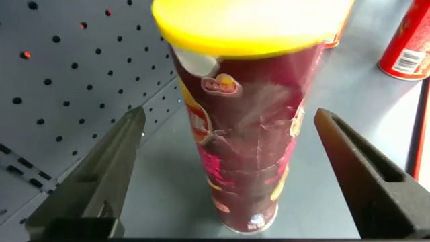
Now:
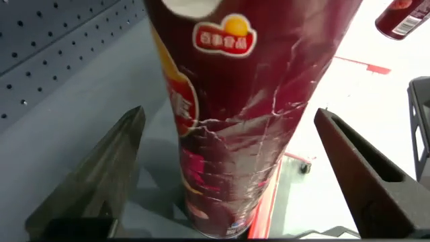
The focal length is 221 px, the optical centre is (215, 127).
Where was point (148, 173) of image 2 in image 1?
hidden
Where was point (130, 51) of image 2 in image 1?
hidden
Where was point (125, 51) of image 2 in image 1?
hidden
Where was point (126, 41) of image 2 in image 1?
hidden
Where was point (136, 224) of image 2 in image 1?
out of view
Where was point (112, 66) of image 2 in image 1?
hidden
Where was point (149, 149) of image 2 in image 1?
hidden
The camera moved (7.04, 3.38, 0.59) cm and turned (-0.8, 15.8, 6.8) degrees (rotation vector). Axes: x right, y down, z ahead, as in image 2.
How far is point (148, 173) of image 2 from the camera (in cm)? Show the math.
In image 1: hidden, so can't triangulate
Depth ≈ 23.1 cm
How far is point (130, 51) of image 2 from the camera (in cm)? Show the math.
In image 1: hidden, so can't triangulate
Depth ≈ 37.6 cm
